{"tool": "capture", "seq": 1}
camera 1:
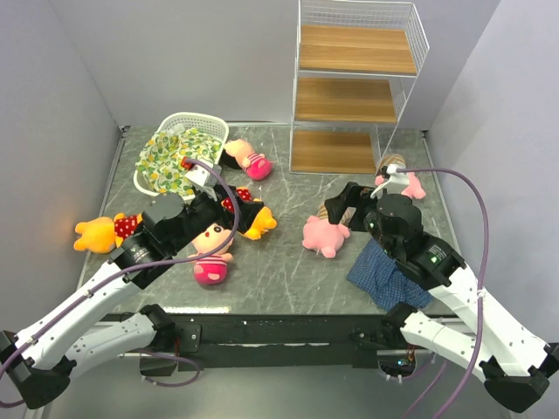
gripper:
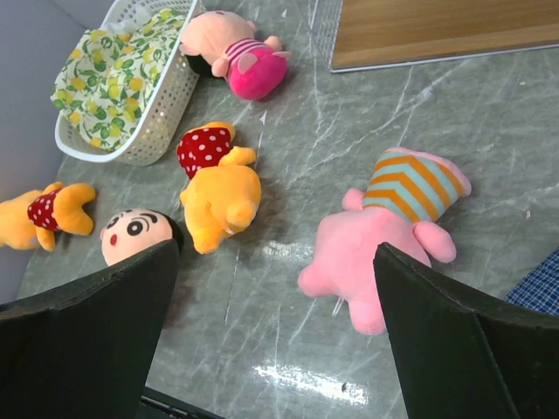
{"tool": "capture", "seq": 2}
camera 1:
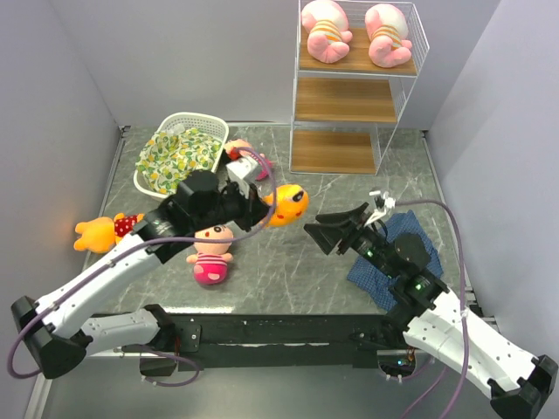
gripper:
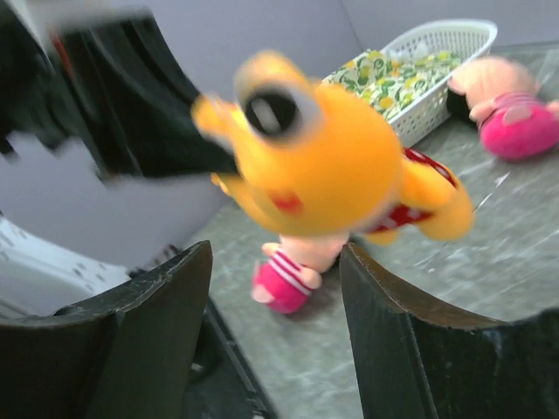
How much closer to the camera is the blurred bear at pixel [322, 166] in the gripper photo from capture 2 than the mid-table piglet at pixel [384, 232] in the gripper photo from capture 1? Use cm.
15.4 centimetres
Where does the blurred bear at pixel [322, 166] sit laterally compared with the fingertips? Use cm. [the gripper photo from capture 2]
2.3 centimetres right
